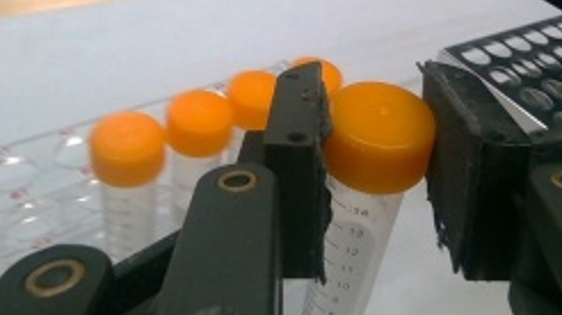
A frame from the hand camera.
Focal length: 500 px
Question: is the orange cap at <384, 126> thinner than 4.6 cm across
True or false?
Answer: true

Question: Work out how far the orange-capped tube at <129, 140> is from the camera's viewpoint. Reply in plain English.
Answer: The camera sees the orange-capped tube at <129, 140> at a depth of 14.0 cm.

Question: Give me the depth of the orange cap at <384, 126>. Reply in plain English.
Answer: Relative to the camera, the orange cap at <384, 126> sits at a depth of 9.9 cm.

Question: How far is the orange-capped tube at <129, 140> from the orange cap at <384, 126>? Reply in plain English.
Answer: The estimated distance from the orange cap at <384, 126> to the orange-capped tube at <129, 140> is 7.9 cm.

